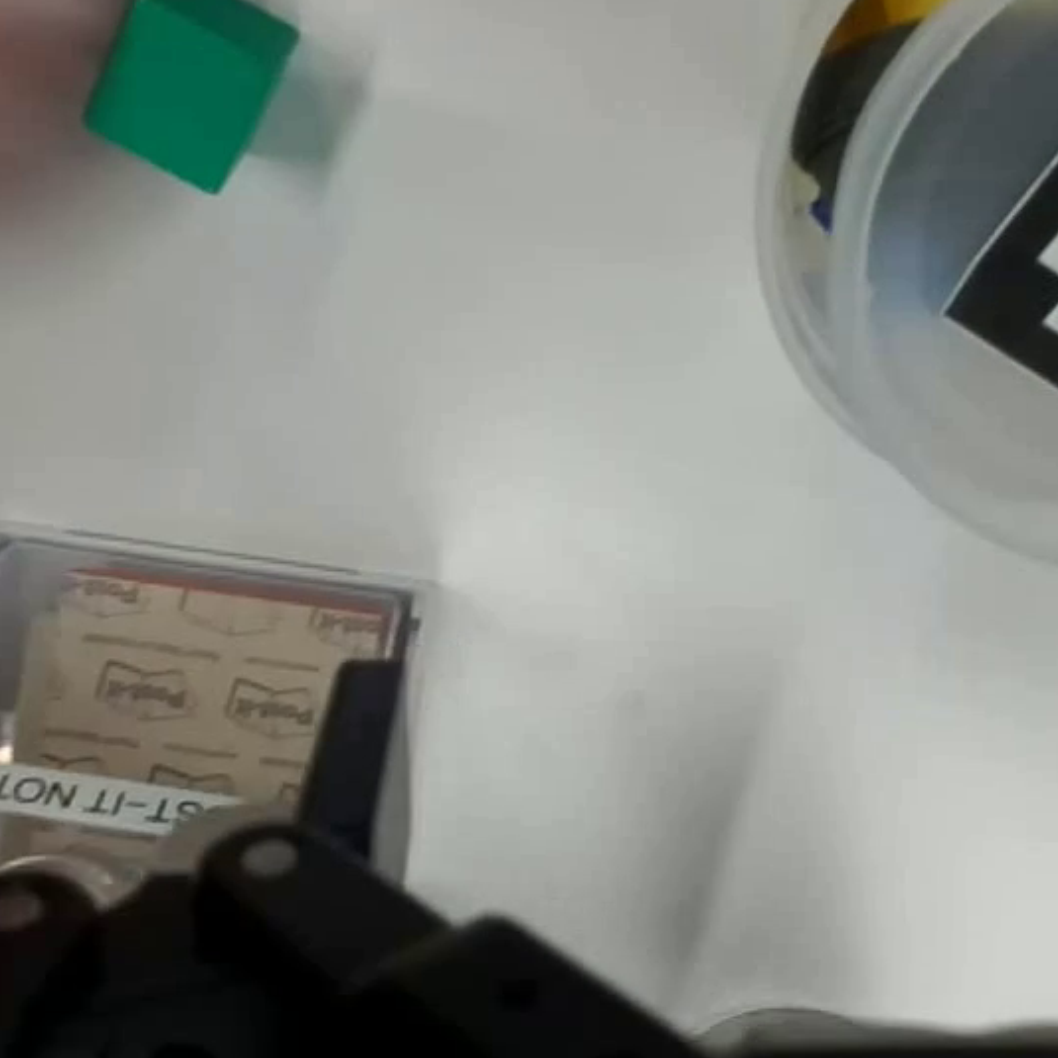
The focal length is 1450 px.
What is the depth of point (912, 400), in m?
0.258
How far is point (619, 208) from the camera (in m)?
0.317
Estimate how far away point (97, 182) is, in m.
0.319
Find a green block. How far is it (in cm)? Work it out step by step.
Location: (198, 56)
Edges: (119, 38), (264, 115)
Size in the image = sqrt((264 - 119)^2 + (115 - 38)^2) = 164 px
Real size ≈ 3.0 cm
Depth = focal length * real size / size in the image = 1450 * 3.0 / 164 = 26.5 cm
